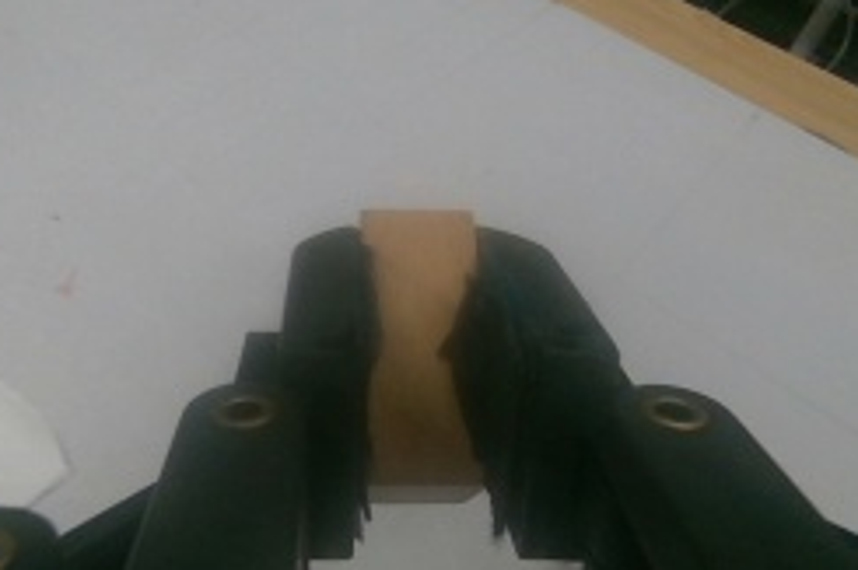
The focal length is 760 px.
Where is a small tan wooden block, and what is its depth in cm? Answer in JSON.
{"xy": [421, 243], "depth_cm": 9.7}
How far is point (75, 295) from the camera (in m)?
0.260
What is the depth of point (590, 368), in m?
0.077
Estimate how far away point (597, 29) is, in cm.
39.7
